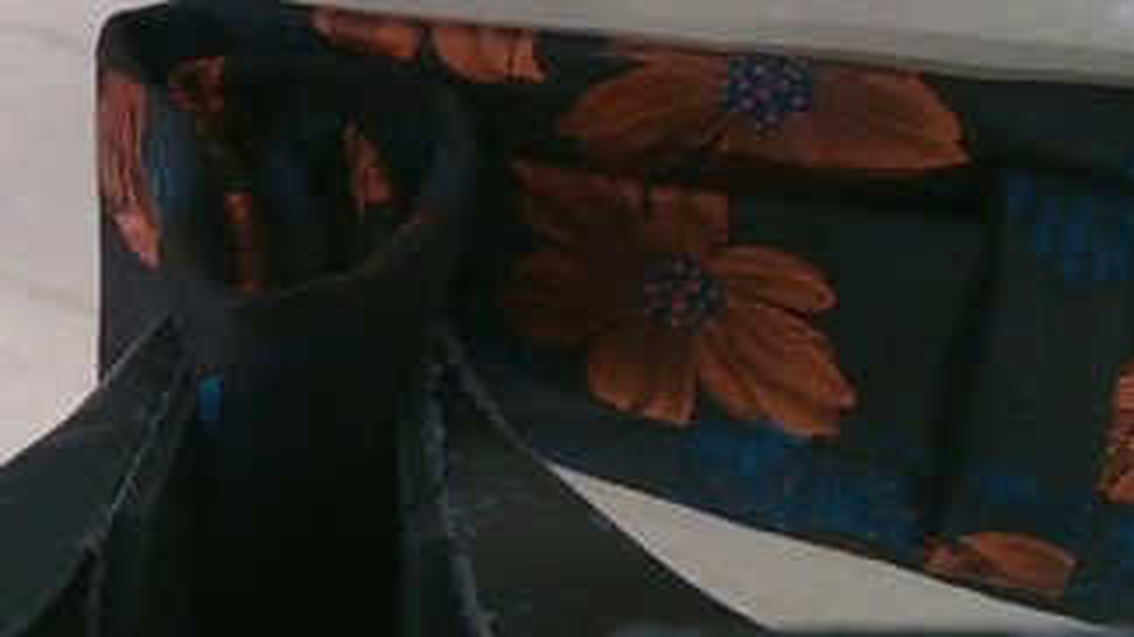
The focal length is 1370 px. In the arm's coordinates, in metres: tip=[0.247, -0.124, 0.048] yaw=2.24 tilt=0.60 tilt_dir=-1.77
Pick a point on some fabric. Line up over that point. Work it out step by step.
Fabric: at (1076, 348)
Spot straight below the gripper: (438, 206)
Gap right in the picture ≈ 0.076 m
Gap up in the picture ≈ 0.006 m (measured parallel to the ground, though from here the point appears below the landing spot)
Picture right, in the arm's axes = (cos(yaw), sin(yaw)) = (cos(2.24), sin(2.24)) = (-0.620, 0.784)
Picture up, in the arm's axes = (-sin(yaw), cos(yaw)) = (-0.784, -0.620)
Move = gap right × picture right + gap up × picture up = 0.076 × (-0.620, 0.784) + 0.006 × (-0.784, -0.620) = (-0.052, 0.056) m
Goal = tip + move = (0.247, -0.124) + (-0.052, 0.056) = (0.195, -0.068) m
Distance to move = √((-0.052)² + 0.056²) = 0.076 m
Lined up before moving (within 0.02 m)? 0.076 ≥ 0.02, so no
